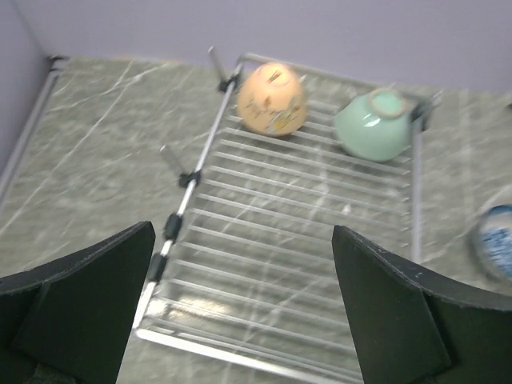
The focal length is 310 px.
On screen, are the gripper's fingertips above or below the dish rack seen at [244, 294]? Above.
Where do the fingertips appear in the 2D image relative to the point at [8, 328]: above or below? Above.
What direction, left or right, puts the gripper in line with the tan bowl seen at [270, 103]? Right.
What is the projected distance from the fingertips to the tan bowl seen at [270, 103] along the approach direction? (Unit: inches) About 12 in.
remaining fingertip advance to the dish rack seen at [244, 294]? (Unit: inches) About 3 in.
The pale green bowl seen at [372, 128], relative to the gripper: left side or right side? Right.
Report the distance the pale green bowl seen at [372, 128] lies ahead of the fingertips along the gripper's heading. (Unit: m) About 0.27 m.
